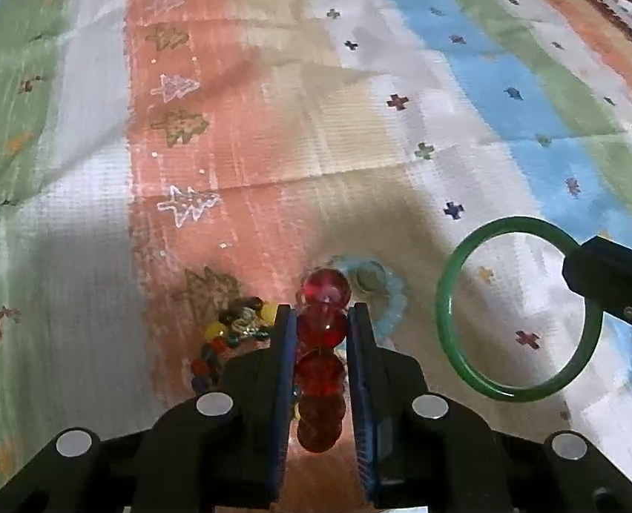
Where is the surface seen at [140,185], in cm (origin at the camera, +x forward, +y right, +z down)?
(30.1, -12.3, -4.8)

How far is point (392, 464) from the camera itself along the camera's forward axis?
2.75 inches

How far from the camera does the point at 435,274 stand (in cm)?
30.3

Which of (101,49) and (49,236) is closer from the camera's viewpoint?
(49,236)

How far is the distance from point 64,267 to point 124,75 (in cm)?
19.4

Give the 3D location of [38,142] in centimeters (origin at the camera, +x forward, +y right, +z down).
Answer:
(30.4, -22.0, -8.5)

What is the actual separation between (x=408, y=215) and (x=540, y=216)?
0.385ft

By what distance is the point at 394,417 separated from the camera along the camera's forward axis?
7.8 cm

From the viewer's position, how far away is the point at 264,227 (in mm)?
303

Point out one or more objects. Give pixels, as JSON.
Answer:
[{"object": "bangle", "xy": [521, 310]}, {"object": "red bead bracelet", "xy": [322, 366]}]

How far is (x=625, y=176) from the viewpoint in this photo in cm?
39.6

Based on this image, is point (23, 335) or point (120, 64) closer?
point (23, 335)

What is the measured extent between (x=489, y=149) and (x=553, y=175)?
0.223ft

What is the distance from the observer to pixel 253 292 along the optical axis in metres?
0.277

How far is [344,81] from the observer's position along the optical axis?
1.278 feet

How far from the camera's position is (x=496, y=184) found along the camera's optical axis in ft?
1.146

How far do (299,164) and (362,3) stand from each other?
0.926ft

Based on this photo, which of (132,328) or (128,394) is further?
(132,328)
